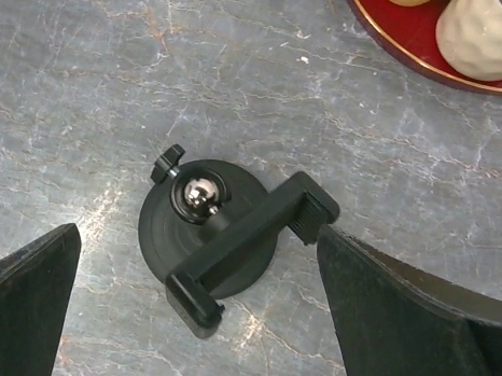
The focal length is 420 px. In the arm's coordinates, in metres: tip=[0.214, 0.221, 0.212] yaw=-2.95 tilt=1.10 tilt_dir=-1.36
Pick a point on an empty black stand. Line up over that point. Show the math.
Empty black stand: pixel (215, 228)
Where the gripper would land: (198, 235)
Gap right in the picture: about 0.007 m
Gap up in the picture: about 0.003 m
Picture right, in the arm's axes = (cos(yaw), sin(yaw)) = (cos(-2.95), sin(-2.95)) = (-0.982, -0.190)
Picture up, in the arm's axes = (-sin(yaw), cos(yaw)) = (0.190, -0.982)
Move = gap right * picture right + gap up * picture up = 0.007 * (-0.982, -0.190) + 0.003 * (0.190, -0.982) = (-0.006, -0.004) m
Target = tip + move = (0.214, 0.221) + (-0.006, -0.004) = (0.208, 0.217) m
Distance to move = sqrt((-0.006)^2 + (-0.004)^2) = 0.007 m
Lined up to begin with (within 0.02 m)? 0.007 < 0.02, so yes
